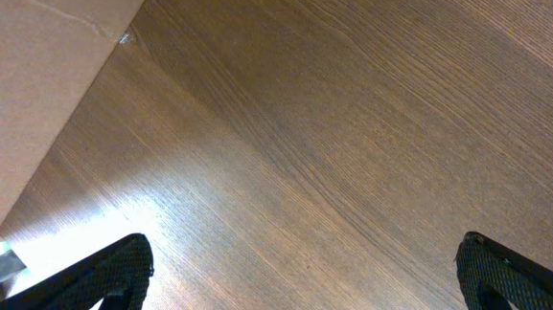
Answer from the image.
Q1. Right or left: which way to slide the gripper toward the cardboard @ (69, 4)?
A1. I'm going with left.

Q2. Along the line the hand is pointing, how far ahead of the fingertips does the cardboard lie?
A2. About 32.2 cm along the axis.

Q3. Gripper-frame vertical error to the cardboard?
A3. Target offset 5.5 cm up.

